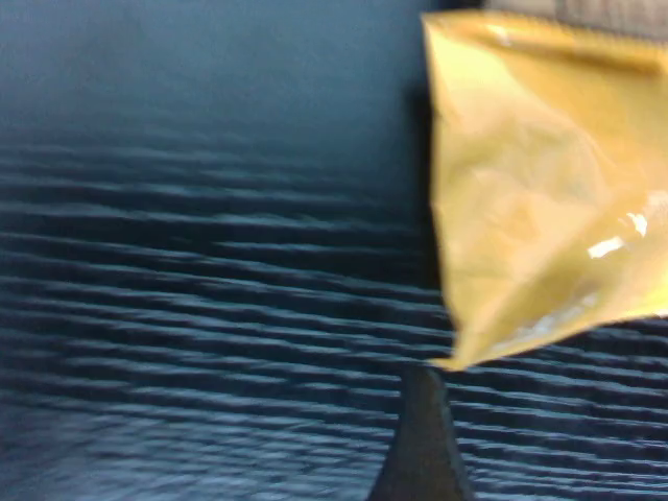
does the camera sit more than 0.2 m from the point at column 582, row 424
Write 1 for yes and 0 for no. 0
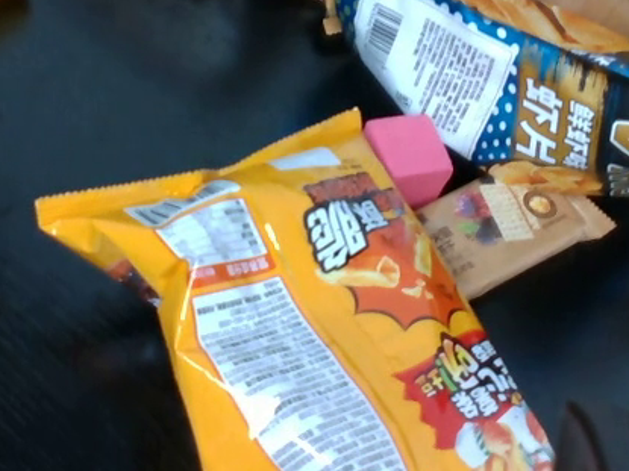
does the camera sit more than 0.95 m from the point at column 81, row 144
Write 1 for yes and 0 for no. 0
